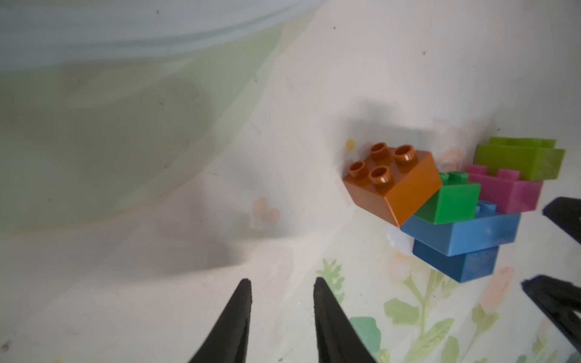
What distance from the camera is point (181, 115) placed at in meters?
0.090

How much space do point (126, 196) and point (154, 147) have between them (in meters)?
0.023

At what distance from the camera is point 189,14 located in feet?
0.276

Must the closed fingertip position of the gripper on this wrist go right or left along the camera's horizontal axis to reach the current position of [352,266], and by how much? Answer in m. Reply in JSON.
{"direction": "right", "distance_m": 0.046}

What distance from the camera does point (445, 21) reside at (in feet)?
0.413

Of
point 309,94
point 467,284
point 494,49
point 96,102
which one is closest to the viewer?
point 96,102

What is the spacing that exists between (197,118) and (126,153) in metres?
0.032

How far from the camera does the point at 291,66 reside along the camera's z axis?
3.97 inches

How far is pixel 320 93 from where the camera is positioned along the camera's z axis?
0.355ft

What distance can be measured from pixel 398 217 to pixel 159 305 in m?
0.124

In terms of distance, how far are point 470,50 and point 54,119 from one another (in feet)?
0.750

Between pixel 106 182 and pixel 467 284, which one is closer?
pixel 106 182

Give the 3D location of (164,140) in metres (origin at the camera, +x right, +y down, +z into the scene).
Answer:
(-0.053, -0.014, 0.089)

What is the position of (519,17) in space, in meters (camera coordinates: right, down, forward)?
(0.169, -0.107, 0.146)

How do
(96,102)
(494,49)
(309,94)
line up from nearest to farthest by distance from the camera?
(96,102)
(309,94)
(494,49)

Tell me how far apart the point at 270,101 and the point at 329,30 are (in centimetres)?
4.6

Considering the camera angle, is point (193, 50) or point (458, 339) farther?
point (458, 339)

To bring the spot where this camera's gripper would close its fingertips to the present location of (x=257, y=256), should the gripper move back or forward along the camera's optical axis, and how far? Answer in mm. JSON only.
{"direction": "forward", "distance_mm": 19}

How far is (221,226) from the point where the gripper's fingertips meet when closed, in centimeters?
4.2

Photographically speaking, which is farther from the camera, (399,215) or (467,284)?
(467,284)

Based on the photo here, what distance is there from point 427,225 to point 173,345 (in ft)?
0.515

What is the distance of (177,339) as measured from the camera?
10.8 centimetres

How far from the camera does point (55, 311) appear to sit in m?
0.088

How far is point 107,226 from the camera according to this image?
88mm

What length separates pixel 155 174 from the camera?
9.1 centimetres

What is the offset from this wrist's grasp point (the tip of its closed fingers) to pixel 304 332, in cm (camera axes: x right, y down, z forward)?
(1.3, 4.7, 4.0)

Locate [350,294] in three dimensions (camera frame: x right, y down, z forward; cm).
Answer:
(4.7, 7.8, 14.3)
